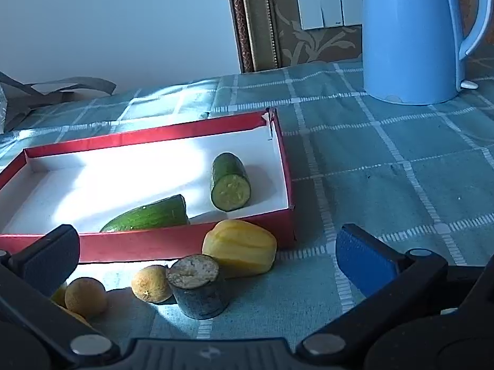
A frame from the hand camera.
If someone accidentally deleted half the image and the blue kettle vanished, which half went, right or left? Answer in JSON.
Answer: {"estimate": "right"}
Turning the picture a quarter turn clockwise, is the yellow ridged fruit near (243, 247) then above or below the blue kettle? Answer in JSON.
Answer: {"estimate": "above"}
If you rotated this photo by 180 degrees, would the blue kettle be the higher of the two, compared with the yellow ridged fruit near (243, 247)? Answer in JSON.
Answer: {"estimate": "no"}
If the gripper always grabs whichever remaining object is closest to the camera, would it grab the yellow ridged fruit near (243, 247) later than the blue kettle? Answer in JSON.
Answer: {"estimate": "no"}
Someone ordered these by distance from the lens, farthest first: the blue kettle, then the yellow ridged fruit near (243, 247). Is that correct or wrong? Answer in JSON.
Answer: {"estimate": "correct"}
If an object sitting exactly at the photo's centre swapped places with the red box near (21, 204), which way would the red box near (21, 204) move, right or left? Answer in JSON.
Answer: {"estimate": "right"}
